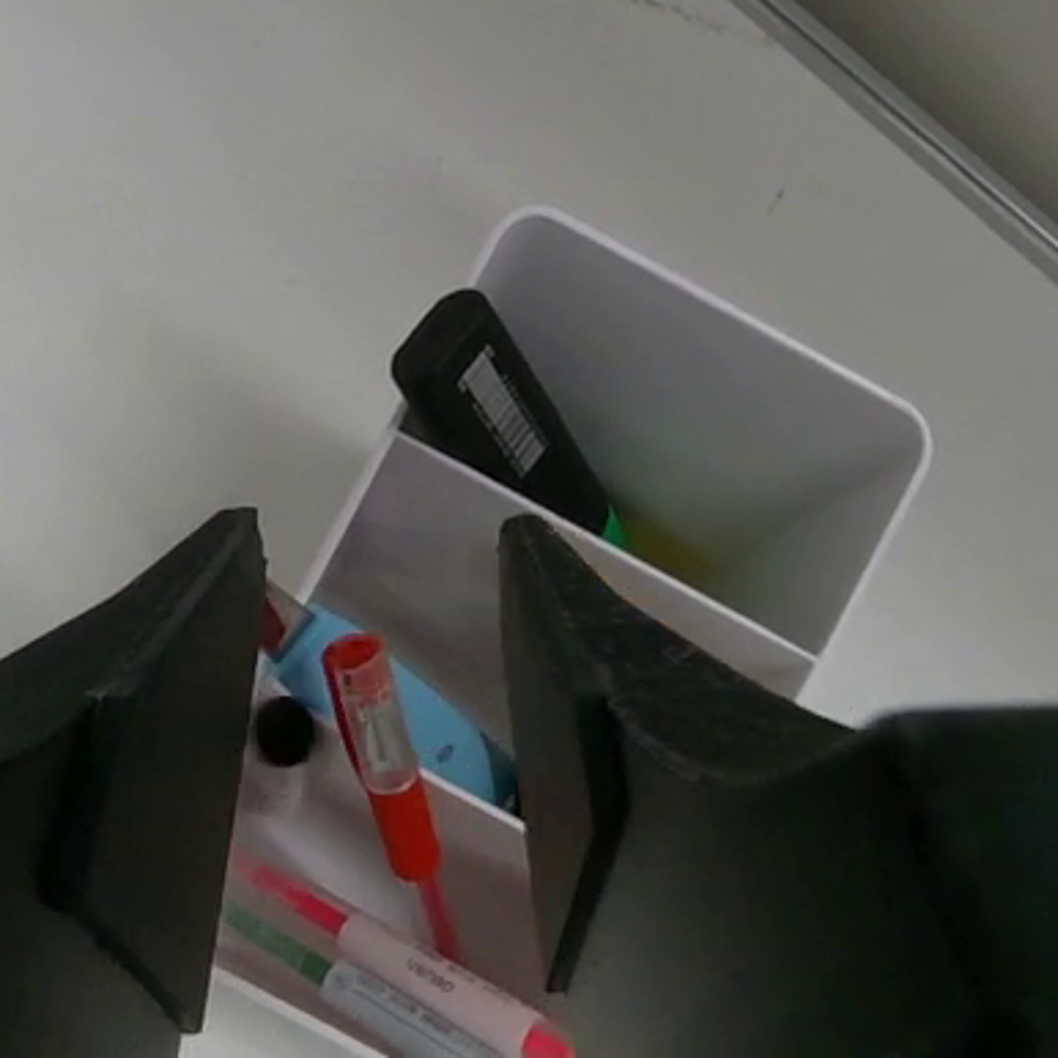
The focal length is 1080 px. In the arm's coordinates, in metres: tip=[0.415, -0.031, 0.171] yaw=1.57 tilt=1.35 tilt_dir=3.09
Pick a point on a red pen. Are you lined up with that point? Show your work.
Red pen: pixel (360, 667)
Spot straight below the gripper: (314, 637)
Error right in the picture ≈ 0.005 m
Error up in the picture ≈ -0.010 m
Picture right, in the arm's axes = (cos(yaw), sin(yaw)) = (cos(1.57), sin(1.57)) = (0.001, 1.000)
Picture up, in the arm's axes = (-sin(yaw), cos(yaw)) = (-1.000, 0.001)
Move = error right · picture right + error up · picture up = 0.005 · (0.001, 1.000) + (-0.010) · (-1.000, 0.001) = (0.010, 0.005) m
New position = tip + move = (0.415, -0.031) + (0.010, 0.005) = (0.425, -0.026) m
Length of the move = √(0.010² + 0.005²) = 0.011 m
Lined up (within 0.02 m)? 0.011 < 0.02, so yes
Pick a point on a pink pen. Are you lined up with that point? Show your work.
Pink pen: pixel (445, 988)
Spot straight below the gripper: (314, 637)
Error right in the picture ≈ 0.034 m
Error up in the picture ≈ -0.060 m
Picture right, in the arm's axes = (cos(yaw), sin(yaw)) = (cos(1.57), sin(1.57)) = (0.001, 1.000)
Picture up, in the arm's axes = (-sin(yaw), cos(yaw)) = (-1.000, 0.001)
Move = error right · picture right + error up · picture up = 0.034 · (0.001, 1.000) + (-0.060) · (-1.000, 0.001) = (0.060, 0.034) m
New position = tip + move = (0.415, -0.031) + (0.060, 0.034) = (0.475, 0.003) m
Length of the move = √(0.060² + 0.034²) = 0.069 m
Lined up (within 0.02 m)? 0.069 ≥ 0.02, so no
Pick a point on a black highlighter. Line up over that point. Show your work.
Black highlighter: pixel (481, 407)
Spot straight below the gripper: (314, 637)
Error right in the picture ≈ 0.027 m
Error up in the picture ≈ 0.040 m
Picture right, in the arm's axes = (cos(yaw), sin(yaw)) = (cos(1.57), sin(1.57)) = (0.001, 1.000)
Picture up, in the arm's axes = (-sin(yaw), cos(yaw)) = (-1.000, 0.001)
Move = error right · picture right + error up · picture up = 0.027 · (0.001, 1.000) + 0.040 · (-1.000, 0.001) = (-0.040, 0.027) m
New position = tip + move = (0.415, -0.031) + (-0.040, 0.027) = (0.375, -0.004) m
Length of the move = √((-0.040)² + 0.027²) = 0.048 m
Lined up already (within 0.02 m)? 0.048 ≥ 0.02, so no
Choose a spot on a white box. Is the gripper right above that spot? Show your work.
White box: pixel (760, 470)
Spot straight below the gripper: (314, 637)
Error right in the picture ≈ 0.098 m
Error up in the picture ≈ 0.043 m
Picture right, in the arm's axes = (cos(yaw), sin(yaw)) = (cos(1.57), sin(1.57)) = (0.001, 1.000)
Picture up, in the arm's axes = (-sin(yaw), cos(yaw)) = (-1.000, 0.001)
Move = error right · picture right + error up · picture up = 0.098 · (0.001, 1.000) + 0.043 · (-1.000, 0.001) = (-0.043, 0.098) m
New position = tip + move = (0.415, -0.031) + (-0.043, 0.098) = (0.372, 0.067) m
Length of the move = √((-0.043)² + 0.098²) = 0.107 m
Lined up (within 0.02 m)? 0.107 ≥ 0.02, so no
